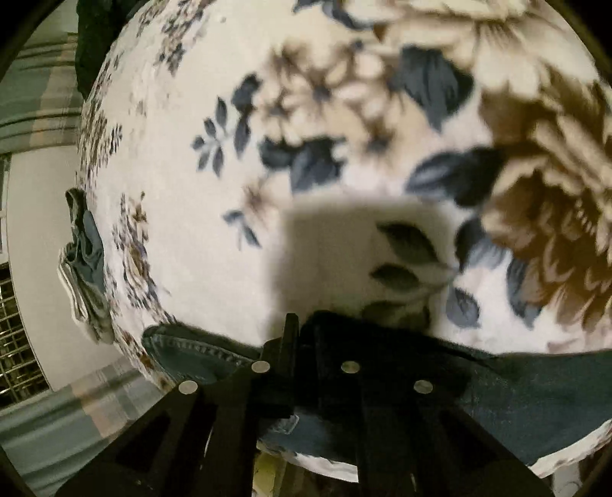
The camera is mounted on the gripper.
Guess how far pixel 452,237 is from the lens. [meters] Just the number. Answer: 0.107
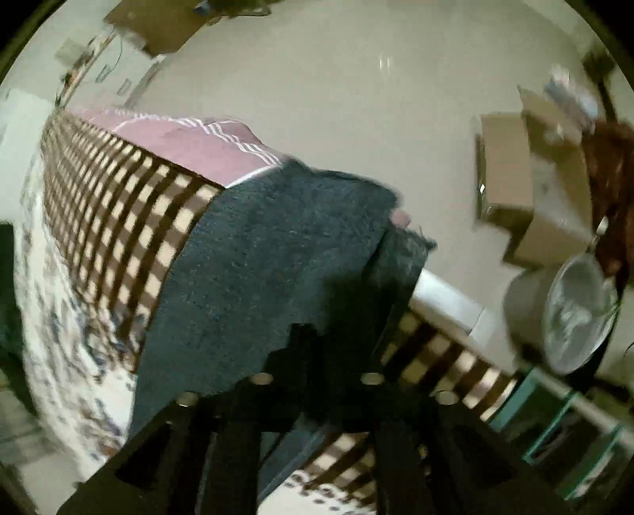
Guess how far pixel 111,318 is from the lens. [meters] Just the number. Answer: 0.187
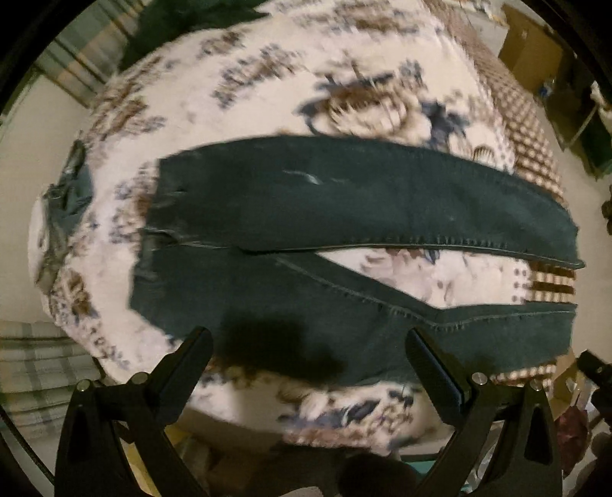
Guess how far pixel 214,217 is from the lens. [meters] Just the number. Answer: 0.325
